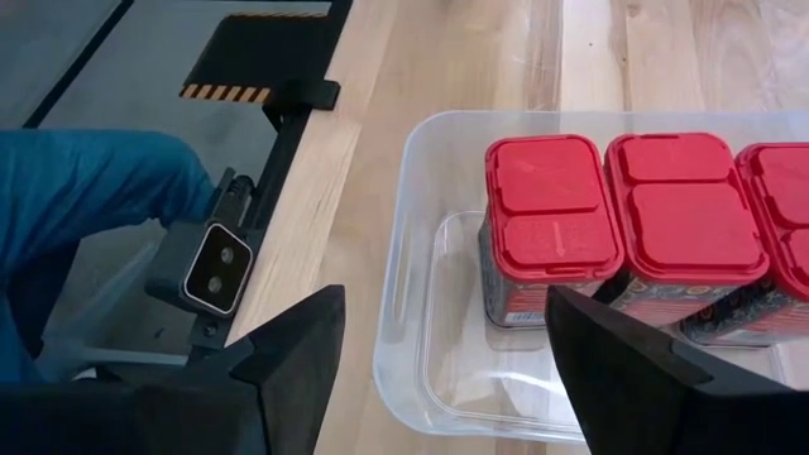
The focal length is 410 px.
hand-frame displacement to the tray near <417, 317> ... left by 5mm, down by 74mm, forward by 107mm
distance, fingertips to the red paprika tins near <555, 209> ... 72mm
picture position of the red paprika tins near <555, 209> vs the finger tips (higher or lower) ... higher
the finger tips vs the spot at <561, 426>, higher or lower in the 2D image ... higher
